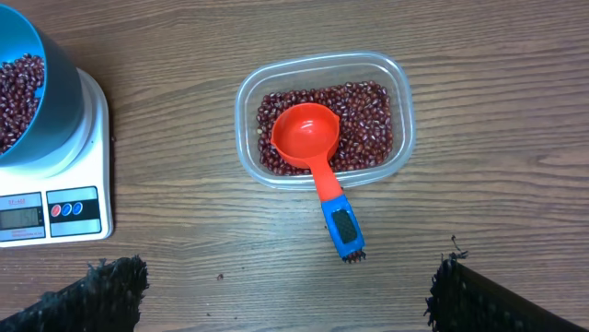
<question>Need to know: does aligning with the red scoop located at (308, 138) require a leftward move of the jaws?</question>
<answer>No</answer>
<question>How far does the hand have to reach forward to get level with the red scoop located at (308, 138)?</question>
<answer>Approx. 0.213 meters</answer>
